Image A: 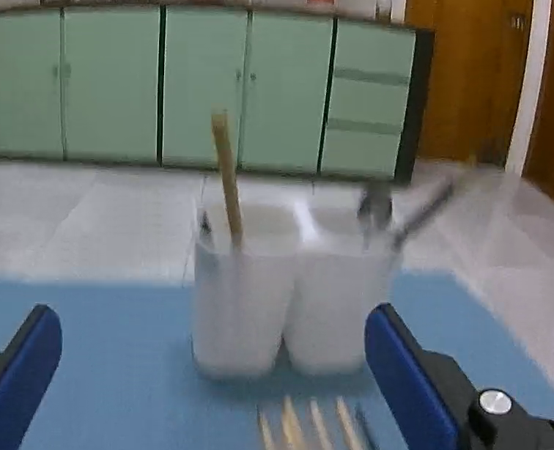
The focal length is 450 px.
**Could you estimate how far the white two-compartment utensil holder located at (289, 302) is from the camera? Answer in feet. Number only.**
1.0

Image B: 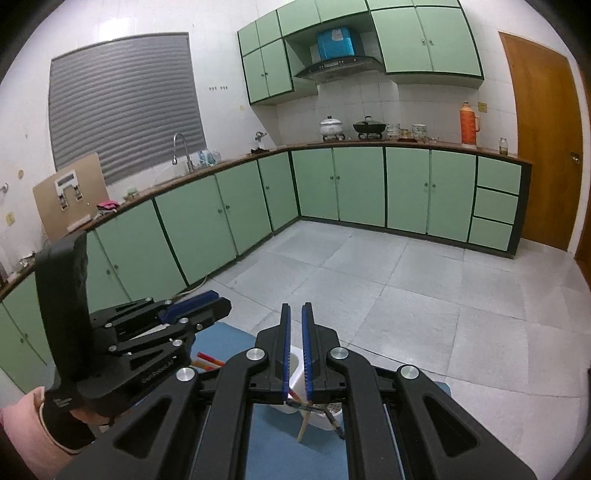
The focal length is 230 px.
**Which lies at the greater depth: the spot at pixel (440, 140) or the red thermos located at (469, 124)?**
spot at pixel (440, 140)

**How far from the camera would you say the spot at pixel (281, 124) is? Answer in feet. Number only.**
8.3

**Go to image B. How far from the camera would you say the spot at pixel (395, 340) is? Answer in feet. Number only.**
3.1

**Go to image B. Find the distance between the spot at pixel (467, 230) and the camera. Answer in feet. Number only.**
4.5

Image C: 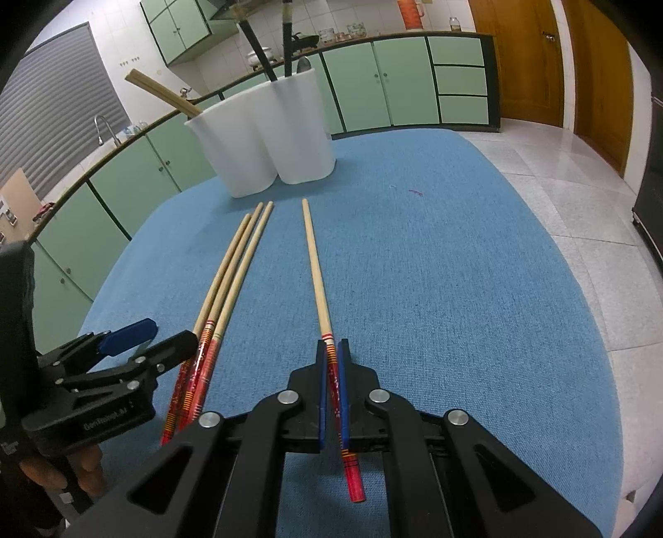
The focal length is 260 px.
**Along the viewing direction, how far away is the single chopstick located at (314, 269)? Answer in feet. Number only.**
0.6

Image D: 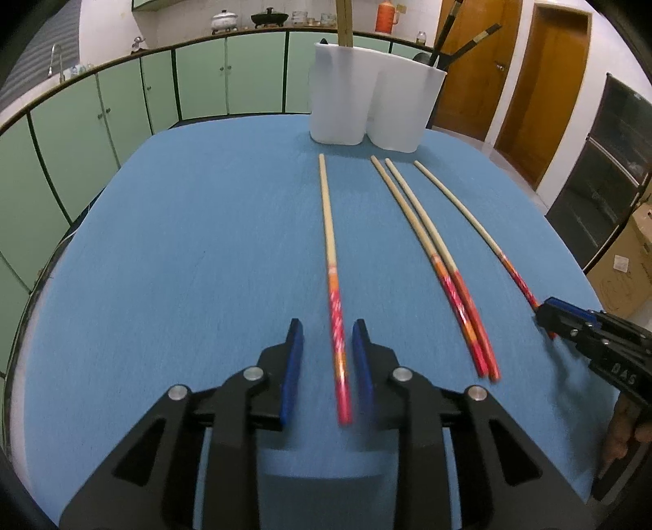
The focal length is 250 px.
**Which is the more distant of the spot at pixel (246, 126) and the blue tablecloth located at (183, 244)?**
spot at pixel (246, 126)

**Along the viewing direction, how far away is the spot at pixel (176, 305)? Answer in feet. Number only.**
0.4

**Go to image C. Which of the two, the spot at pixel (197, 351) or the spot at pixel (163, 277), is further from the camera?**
spot at pixel (163, 277)

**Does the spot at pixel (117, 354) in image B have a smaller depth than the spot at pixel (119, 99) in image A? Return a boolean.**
true

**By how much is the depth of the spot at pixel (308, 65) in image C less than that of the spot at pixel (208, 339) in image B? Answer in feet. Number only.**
1.0

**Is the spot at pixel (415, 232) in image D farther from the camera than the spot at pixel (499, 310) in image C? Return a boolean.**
true

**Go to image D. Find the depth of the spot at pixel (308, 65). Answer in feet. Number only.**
4.5

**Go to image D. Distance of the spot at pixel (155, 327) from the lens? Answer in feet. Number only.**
0.4

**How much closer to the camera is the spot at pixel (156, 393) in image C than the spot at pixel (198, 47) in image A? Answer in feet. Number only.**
5.3

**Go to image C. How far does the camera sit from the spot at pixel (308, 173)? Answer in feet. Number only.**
0.8

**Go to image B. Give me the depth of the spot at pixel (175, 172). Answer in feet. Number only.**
5.7

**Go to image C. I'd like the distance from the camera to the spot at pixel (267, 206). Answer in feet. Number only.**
0.8

